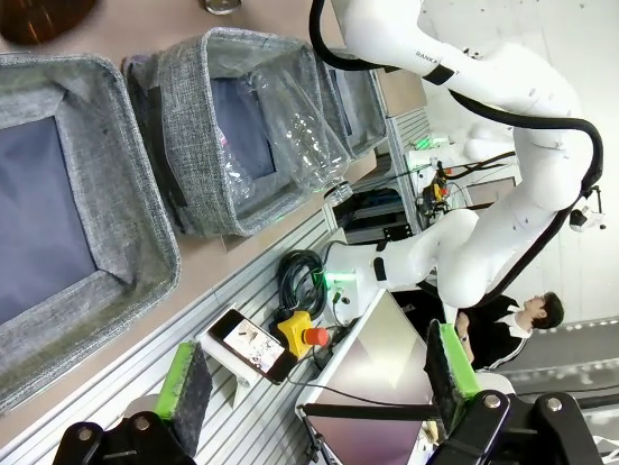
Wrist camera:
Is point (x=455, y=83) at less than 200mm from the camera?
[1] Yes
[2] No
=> 2
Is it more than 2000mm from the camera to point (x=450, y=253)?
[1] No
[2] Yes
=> 1
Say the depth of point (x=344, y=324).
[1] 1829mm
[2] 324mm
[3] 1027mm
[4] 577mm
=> 3
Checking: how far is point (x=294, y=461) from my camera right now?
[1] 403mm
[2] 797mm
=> 2
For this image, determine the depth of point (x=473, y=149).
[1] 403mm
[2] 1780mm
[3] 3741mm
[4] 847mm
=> 2
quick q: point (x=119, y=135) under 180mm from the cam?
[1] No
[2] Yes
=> 1
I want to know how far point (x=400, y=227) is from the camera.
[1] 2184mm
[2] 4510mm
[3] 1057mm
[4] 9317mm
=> 1
